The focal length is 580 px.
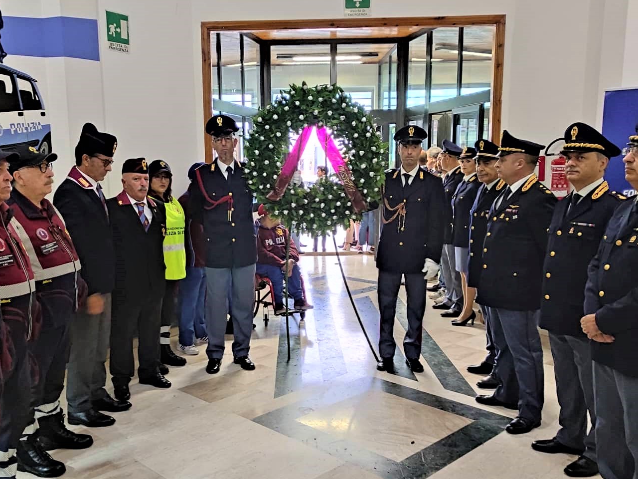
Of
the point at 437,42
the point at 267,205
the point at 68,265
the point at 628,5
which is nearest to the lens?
the point at 68,265

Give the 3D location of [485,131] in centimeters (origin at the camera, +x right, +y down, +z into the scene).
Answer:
(225, -145, 816)

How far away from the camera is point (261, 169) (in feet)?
14.3

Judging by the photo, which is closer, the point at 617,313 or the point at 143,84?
the point at 617,313

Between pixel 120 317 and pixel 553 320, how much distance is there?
2.74 meters

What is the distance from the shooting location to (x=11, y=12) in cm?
408

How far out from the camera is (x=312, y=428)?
11.7 feet

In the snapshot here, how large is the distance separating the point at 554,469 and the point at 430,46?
7.83 metres

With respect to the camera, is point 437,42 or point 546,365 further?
point 437,42

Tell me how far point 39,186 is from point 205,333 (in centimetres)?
283

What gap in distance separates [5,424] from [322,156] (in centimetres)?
288

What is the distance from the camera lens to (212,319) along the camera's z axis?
15.3ft

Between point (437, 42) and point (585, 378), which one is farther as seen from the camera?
point (437, 42)

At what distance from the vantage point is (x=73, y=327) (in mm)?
3433

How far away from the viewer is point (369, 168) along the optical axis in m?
4.37

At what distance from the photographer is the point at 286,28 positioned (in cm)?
608

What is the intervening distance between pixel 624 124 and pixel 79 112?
14.3 ft

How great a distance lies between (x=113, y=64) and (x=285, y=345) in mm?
2917

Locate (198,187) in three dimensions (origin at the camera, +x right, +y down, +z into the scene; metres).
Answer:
(-0.98, -0.42, 4.65)

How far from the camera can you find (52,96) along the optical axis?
4.37 m

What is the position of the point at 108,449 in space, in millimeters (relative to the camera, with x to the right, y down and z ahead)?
(-1227, 1222, 3228)

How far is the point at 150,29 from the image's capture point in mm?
5401

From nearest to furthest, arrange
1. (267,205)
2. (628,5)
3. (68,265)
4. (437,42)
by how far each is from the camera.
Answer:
(68,265) → (267,205) → (628,5) → (437,42)
